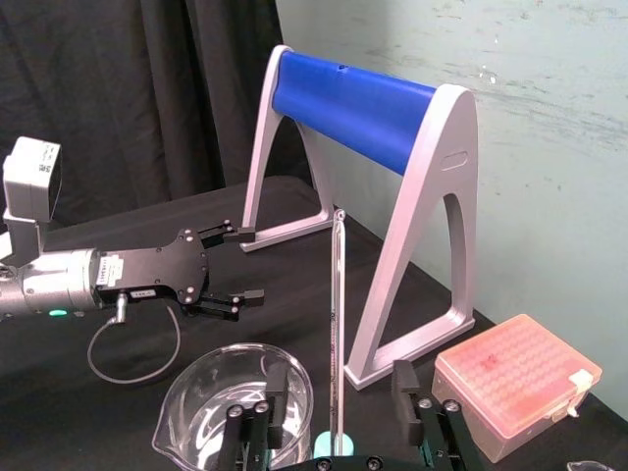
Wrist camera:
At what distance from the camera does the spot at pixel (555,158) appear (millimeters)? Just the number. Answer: 591
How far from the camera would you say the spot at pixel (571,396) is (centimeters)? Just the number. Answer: 32
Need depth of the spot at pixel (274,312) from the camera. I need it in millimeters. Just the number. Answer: 477
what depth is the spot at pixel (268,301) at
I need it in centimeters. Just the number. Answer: 49
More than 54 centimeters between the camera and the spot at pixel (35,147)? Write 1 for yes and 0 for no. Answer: 0
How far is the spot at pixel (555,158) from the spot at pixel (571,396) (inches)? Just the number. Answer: 16
